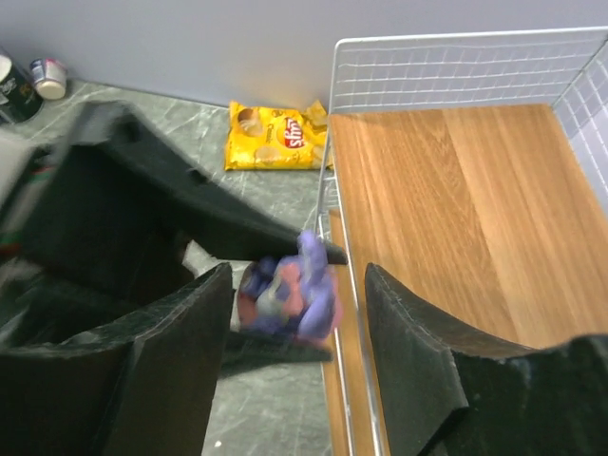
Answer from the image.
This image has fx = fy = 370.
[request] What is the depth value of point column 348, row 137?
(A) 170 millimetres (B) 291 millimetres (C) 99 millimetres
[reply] (B)
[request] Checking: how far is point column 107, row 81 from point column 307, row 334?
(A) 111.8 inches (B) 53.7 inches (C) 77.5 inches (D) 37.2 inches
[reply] (D)
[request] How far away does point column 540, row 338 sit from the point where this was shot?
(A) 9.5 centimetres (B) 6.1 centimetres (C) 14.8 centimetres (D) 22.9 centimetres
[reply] (D)
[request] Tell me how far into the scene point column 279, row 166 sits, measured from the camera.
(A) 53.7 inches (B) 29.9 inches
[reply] (B)
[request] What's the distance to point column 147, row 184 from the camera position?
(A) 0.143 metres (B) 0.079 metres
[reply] (A)
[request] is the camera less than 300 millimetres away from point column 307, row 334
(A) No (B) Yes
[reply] (B)
